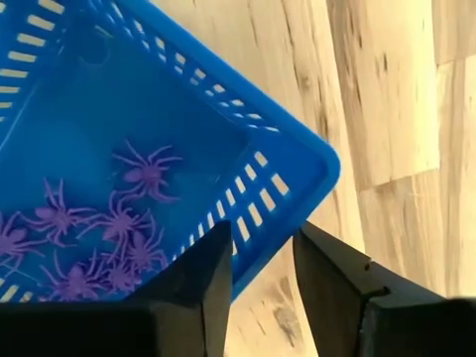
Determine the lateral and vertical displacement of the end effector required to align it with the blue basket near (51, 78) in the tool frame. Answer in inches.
In the gripper frame, pointing the fingers straight at the blue basket near (51, 78) calls for a shift of 3.5 in left and 1.9 in up.

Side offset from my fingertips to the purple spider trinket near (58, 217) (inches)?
For the fingers to line up with the purple spider trinket near (58, 217), the hand should shift 3.8 in left.

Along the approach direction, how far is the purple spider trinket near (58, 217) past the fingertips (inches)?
Only counting the approach direction, the purple spider trinket near (58, 217) is forward of the fingertip plane by 1.6 in.

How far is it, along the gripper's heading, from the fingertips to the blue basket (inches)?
Projected onto the approach axis, the distance from the fingertips to the blue basket comes to 1.8 in.

